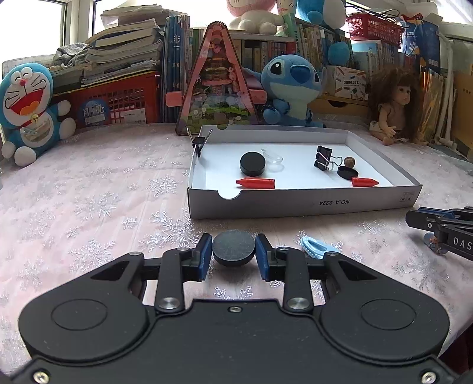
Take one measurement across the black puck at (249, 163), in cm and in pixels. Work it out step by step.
Actual size ≈ 3.3 cm
Endpoints: (240, 163), (265, 164)
Size in pixels = √((265 - 240)² + (164 - 163)²) = 25 px
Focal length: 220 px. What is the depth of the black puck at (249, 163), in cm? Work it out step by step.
Depth = focal length × actual size / size in pixels = 220 × 3.3 / 25 = 29.0 cm
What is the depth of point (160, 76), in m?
0.49
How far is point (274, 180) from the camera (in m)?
0.26
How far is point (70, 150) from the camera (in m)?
0.39
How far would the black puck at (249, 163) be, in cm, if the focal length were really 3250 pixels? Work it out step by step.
Depth = focal length × actual size / size in pixels = 3250 × 3.3 / 25 = 429.0 cm
